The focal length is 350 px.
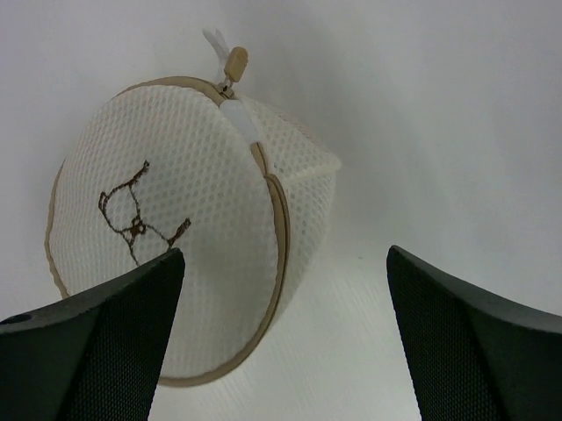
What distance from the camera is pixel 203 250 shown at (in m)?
0.155

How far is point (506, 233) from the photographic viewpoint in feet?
1.090

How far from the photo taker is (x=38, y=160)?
26.2 centimetres

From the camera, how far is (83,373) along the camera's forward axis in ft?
0.250

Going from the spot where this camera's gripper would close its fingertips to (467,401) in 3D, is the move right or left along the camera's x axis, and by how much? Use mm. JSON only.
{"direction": "right", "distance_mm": 46}

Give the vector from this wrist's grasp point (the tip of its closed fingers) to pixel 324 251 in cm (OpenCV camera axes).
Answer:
(3.5, 1.6, 15.2)

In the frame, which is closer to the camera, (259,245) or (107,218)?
(259,245)

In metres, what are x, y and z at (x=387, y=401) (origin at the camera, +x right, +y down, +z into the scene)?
(0.094, 0.175, 0.315)

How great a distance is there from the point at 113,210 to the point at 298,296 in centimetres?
17.5

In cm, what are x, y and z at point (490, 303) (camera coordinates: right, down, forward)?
(5.2, 2.3, 8.7)

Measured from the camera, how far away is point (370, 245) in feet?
1.012

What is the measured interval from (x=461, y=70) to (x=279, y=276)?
0.942 ft

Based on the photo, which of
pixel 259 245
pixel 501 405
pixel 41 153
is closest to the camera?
pixel 501 405

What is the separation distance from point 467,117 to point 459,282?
10.77 inches

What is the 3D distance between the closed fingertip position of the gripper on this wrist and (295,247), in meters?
0.020

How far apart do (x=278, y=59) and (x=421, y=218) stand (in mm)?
190

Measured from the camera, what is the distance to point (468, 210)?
32.5 cm

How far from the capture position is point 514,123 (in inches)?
13.03

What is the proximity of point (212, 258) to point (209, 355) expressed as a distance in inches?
1.90

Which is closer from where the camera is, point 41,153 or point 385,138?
point 41,153

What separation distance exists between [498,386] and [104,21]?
0.329 metres

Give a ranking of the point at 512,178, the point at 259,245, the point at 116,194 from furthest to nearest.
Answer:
the point at 512,178, the point at 116,194, the point at 259,245

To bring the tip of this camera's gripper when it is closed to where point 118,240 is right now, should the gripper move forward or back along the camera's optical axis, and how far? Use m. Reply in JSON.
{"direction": "forward", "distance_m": 0.023}

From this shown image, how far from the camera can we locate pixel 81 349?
2.97 inches

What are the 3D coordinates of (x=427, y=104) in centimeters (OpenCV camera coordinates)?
(13.0, -9.9, 31.5)

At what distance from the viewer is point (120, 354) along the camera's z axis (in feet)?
0.305

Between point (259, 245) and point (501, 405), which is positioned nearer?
point (501, 405)
